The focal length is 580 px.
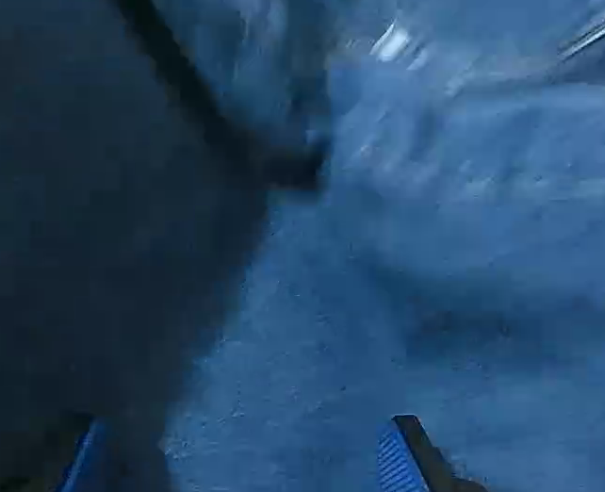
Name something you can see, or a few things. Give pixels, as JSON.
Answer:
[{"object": "jeans", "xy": [444, 227]}]

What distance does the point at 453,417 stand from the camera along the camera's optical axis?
0.139m

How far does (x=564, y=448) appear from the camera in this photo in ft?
0.400

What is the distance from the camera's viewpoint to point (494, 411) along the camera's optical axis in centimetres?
13.6

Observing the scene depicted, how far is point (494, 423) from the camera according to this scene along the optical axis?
0.438 ft

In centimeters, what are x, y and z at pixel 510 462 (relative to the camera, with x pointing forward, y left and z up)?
(12.6, -5.1, -5.0)

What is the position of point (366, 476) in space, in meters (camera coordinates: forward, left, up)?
(0.134, -0.017, -0.056)

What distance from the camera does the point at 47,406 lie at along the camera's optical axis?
0.346 feet

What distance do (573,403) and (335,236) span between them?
0.275ft

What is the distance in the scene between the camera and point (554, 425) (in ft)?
0.416

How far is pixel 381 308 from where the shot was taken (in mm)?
160

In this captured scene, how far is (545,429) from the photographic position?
127 mm
